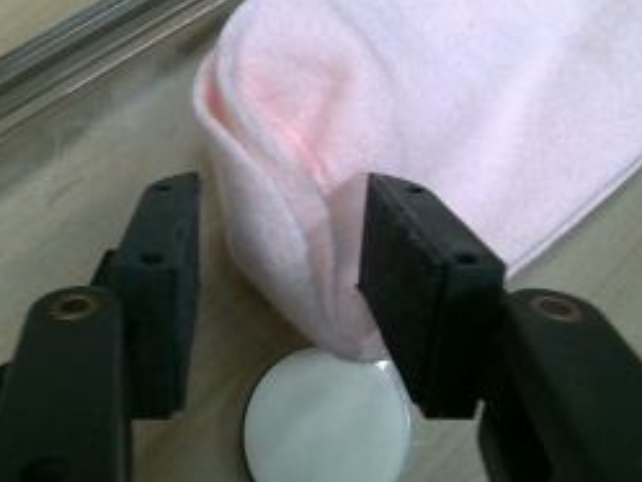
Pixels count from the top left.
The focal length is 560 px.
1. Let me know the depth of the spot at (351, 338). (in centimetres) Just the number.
10.2
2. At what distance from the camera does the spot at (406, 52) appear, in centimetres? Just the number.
11.7
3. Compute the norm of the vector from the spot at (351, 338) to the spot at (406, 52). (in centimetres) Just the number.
5.9
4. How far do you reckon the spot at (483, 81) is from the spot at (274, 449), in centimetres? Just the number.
9.0
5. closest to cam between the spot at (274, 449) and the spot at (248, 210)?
spot at (248, 210)
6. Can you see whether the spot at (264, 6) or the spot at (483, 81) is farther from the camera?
spot at (483, 81)
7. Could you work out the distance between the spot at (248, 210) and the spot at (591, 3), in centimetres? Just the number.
10.0
